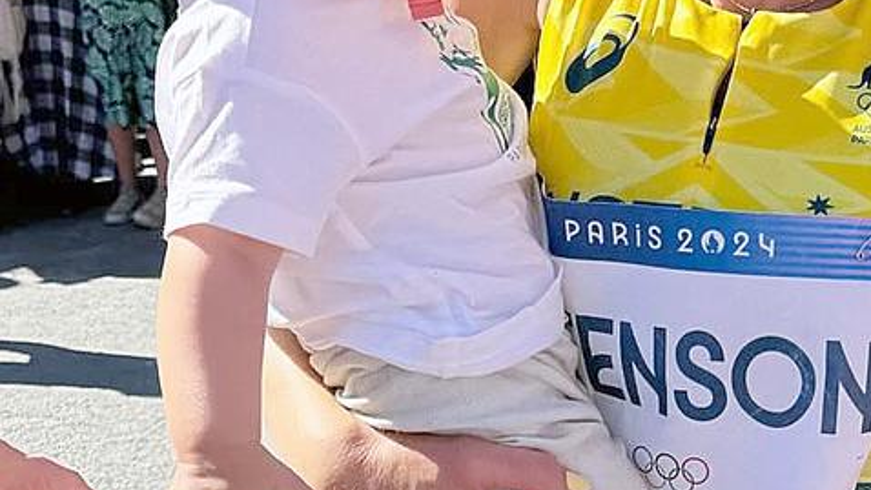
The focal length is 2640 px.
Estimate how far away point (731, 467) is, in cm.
144.9
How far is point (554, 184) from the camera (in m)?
1.546
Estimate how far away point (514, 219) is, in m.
1.515
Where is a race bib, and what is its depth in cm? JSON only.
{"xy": [735, 354], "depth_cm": 143.8}
